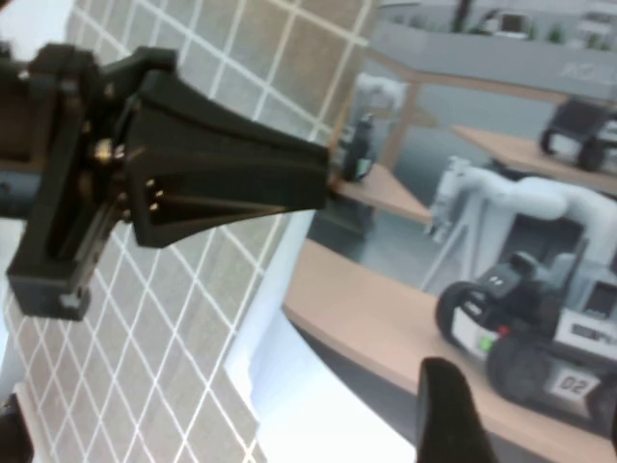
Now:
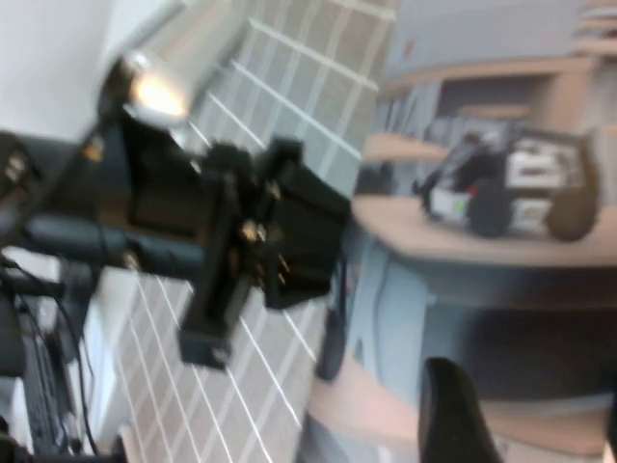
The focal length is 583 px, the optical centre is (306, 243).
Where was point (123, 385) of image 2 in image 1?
[15, 340]
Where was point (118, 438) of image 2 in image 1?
[12, 396]
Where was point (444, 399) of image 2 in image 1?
on the gripper
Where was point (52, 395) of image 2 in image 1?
out of view
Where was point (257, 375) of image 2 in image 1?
[153, 324]
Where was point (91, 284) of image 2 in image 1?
out of view
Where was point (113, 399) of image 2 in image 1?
[5, 356]
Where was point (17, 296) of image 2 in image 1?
out of view
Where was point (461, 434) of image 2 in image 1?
on the gripper
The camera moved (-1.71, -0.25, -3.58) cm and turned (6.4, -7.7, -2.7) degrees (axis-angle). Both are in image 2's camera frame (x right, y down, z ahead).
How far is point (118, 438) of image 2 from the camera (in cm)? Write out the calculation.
Match in image 1: (12, 396)
Lens distortion: small
Corrected for the turn = (12, 396) rotated by (-6.4, 7.7, 2.7) degrees = (89, 445)
Parallax in x = 89 − 118 = -29 px
Pixels from centre = 89 − 306 = -217 px
Depth = (focal length × move right − pixels from centre × move ahead) ÷ parallax = (583 × (-1.71) − (-217) × (-3.58)) ÷ (-29) = (-996.93 − 776.86) ÷ (-29) = -1773.79 ÷ (-29) = 61.2 cm
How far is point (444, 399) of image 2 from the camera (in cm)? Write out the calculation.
Match in image 1: it moves with the camera, so can't triangulate
Depth ≈ 9.6 cm
